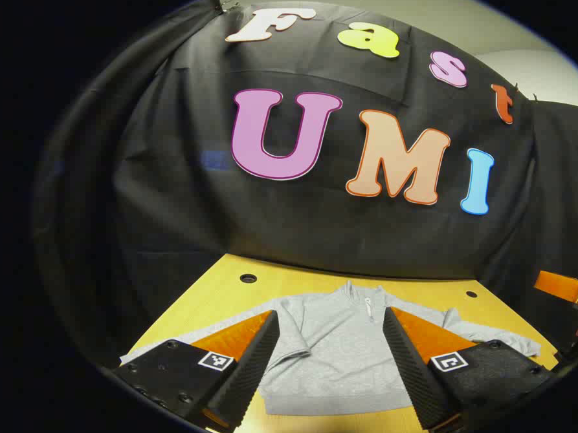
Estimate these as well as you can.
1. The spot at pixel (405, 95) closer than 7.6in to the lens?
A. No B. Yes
A. No
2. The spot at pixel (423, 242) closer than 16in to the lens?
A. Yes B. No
B. No
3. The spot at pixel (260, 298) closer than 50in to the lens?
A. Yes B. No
A. Yes
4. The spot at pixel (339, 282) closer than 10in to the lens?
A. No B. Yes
A. No
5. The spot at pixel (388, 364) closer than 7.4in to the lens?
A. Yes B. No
B. No
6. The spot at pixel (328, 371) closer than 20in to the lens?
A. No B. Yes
B. Yes
